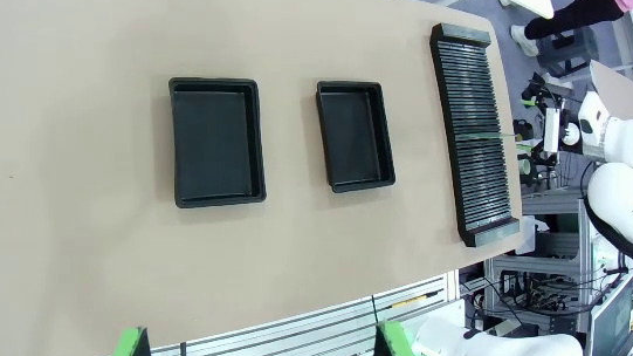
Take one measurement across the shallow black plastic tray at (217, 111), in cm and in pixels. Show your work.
Physical span: about 13.0 cm
Opposite edges: (174, 143), (260, 139)
Apparent span = sqrt((260 - 174)^2 + (143 - 139)^2) = 86 px
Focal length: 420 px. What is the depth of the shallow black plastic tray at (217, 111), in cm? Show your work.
Depth = focal length * physical span / apparent span = 420 * 13.0 / 86 = 63.5 cm
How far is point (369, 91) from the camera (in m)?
0.743
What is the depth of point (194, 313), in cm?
62.5
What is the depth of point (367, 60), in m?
0.758
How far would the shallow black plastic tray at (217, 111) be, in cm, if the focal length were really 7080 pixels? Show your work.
Depth = focal length * physical span / apparent span = 7080 * 13.0 / 86 = 1070.2 cm
